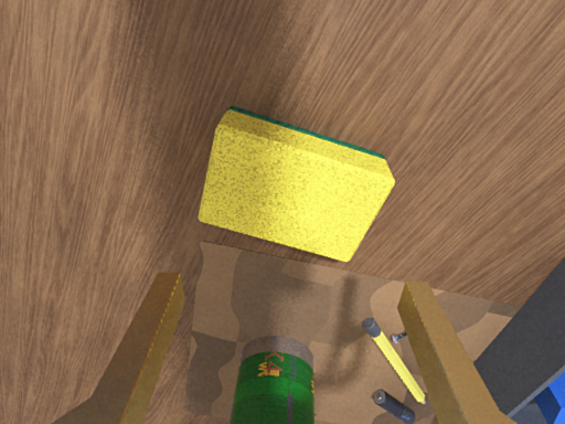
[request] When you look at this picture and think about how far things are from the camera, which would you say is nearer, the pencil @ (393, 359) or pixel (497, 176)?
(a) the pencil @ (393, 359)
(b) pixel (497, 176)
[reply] (b) pixel (497, 176)
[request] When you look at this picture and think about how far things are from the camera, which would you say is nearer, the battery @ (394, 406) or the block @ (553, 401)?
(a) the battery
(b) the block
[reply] (b) the block
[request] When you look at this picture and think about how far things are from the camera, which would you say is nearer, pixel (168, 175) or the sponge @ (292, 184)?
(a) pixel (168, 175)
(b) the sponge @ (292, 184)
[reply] (b) the sponge @ (292, 184)
